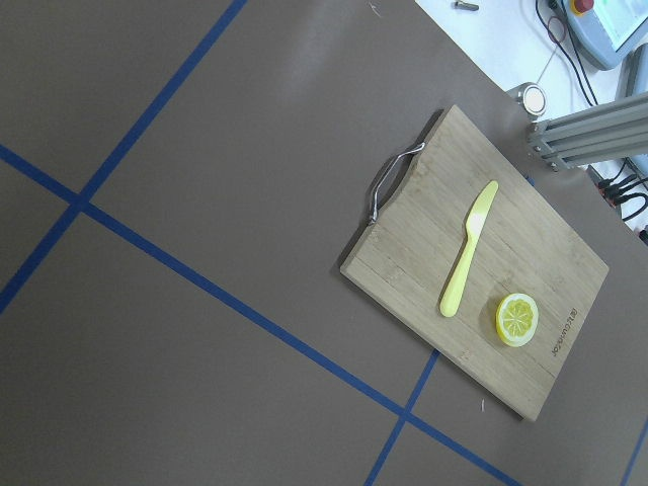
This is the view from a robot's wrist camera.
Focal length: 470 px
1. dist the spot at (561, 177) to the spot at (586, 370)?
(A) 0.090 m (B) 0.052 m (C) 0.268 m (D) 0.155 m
(C) 0.268 m
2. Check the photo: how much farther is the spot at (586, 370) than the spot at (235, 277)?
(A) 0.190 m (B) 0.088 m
(A) 0.190 m
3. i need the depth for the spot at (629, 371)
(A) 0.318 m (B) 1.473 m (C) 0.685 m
(C) 0.685 m
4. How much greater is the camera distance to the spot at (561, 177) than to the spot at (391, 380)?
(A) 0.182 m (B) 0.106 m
(B) 0.106 m
